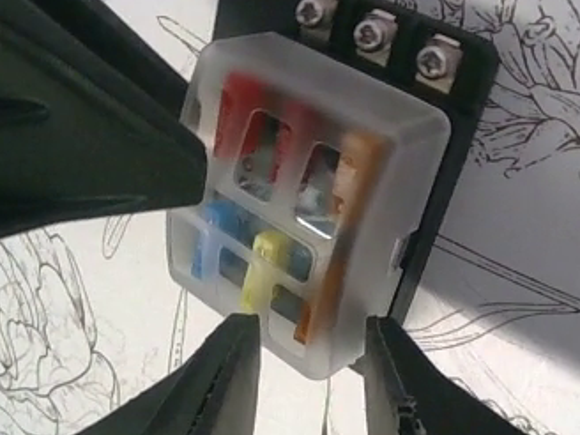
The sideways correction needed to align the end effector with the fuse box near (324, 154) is 0.6 centimeters right.
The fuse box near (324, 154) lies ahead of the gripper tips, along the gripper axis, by 1.6 centimeters.
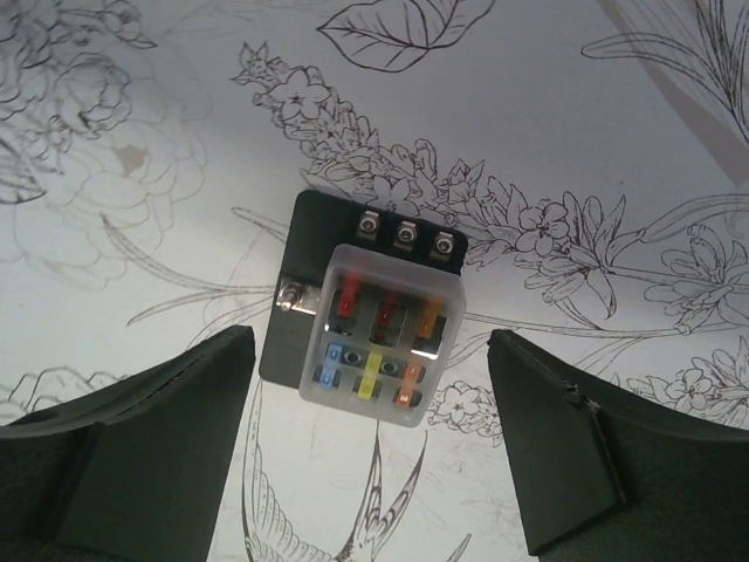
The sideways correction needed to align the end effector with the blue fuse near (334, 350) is 1.1 centimeters left.
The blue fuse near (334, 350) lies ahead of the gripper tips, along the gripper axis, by 0.8 centimeters.
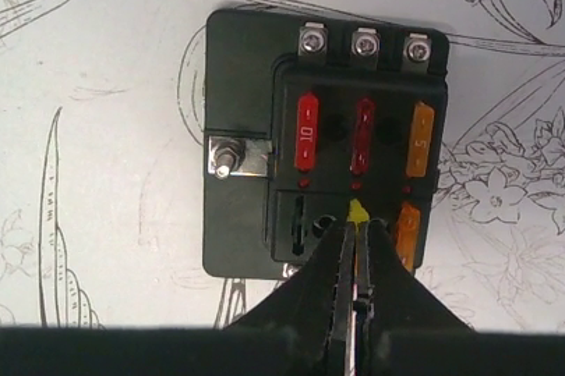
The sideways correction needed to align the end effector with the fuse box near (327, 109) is 0.4 centimeters left.
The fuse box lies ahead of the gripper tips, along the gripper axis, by 2.6 centimeters.
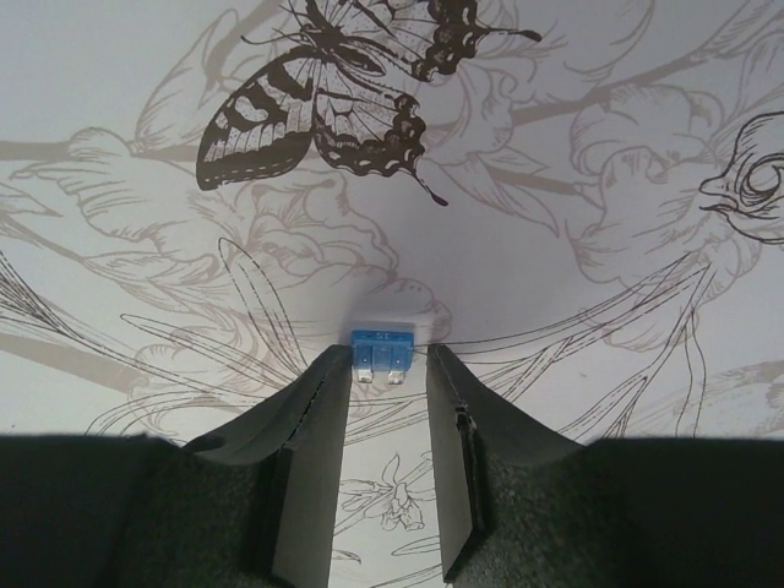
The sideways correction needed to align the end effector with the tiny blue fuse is 0.1 centimeters right.
